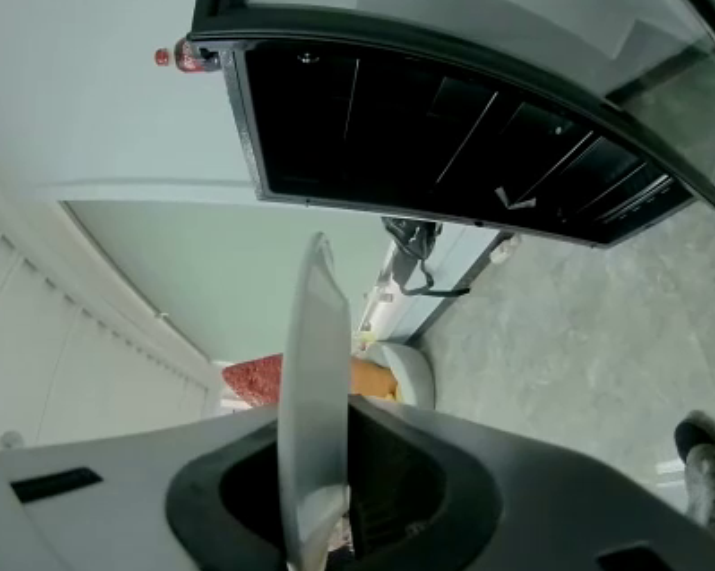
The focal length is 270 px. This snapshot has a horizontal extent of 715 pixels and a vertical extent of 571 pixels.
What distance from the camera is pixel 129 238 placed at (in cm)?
141.6

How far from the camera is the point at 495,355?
1.332 m

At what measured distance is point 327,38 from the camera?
0.194 m

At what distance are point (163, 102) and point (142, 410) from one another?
3.439 metres

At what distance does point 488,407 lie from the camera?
1.334 metres

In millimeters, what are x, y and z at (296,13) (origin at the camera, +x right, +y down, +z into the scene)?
(-54, -250, 178)

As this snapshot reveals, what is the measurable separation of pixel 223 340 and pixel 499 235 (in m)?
3.133

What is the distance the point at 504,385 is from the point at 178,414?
164.39 inches

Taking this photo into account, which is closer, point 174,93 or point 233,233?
point 174,93

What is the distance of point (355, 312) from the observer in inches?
87.01

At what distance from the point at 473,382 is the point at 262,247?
1.462 m

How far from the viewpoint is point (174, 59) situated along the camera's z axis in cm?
30.1

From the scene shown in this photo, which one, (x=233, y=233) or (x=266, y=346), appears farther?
(x=266, y=346)

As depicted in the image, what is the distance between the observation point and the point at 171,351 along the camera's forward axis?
3.089m

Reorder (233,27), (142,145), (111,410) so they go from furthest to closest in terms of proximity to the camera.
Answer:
(111,410) → (142,145) → (233,27)

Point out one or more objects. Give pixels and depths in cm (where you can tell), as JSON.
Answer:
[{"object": "grey marbled floor", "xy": [671, 330]}, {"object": "red watermelon slice", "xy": [249, 383]}, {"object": "black fridge", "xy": [418, 149], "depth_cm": 61.9}, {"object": "white plate", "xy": [310, 383]}]

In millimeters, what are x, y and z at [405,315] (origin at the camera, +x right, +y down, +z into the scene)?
(355, 226, 1980)

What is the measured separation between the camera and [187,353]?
133.55 inches
